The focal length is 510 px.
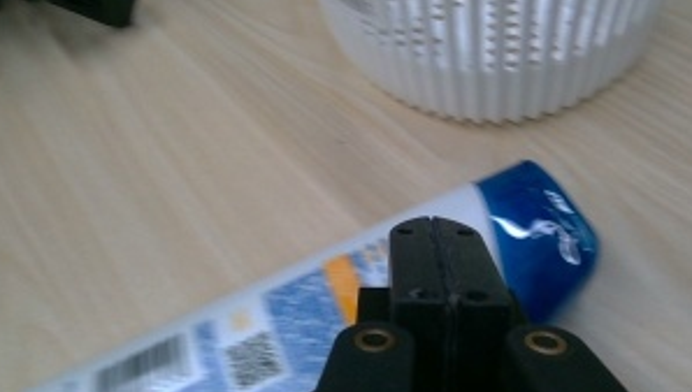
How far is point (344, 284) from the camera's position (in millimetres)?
134

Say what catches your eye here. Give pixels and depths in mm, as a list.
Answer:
- basket (493, 12): 155 mm
- bottle (272, 335): 134 mm

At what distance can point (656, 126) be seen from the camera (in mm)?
183

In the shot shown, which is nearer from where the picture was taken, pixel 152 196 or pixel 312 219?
pixel 312 219

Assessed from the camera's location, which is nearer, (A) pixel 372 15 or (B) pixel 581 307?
(B) pixel 581 307

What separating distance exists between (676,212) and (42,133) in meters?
0.281

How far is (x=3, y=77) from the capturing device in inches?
11.63

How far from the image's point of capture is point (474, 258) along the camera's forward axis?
85 millimetres

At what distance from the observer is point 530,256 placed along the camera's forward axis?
13.4 cm

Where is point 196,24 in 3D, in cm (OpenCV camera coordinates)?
(-8.0, -9.3, 28.3)

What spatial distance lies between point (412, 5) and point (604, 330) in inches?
4.66

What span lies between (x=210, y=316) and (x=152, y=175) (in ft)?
0.347

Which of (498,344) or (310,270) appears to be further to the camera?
(310,270)

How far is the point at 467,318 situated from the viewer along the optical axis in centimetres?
7.1

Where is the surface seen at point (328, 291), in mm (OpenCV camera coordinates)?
(-5, 26, 136)

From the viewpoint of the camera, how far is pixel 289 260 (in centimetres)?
18.7

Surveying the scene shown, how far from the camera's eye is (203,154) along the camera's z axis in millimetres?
228

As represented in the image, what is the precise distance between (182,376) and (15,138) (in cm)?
19.4
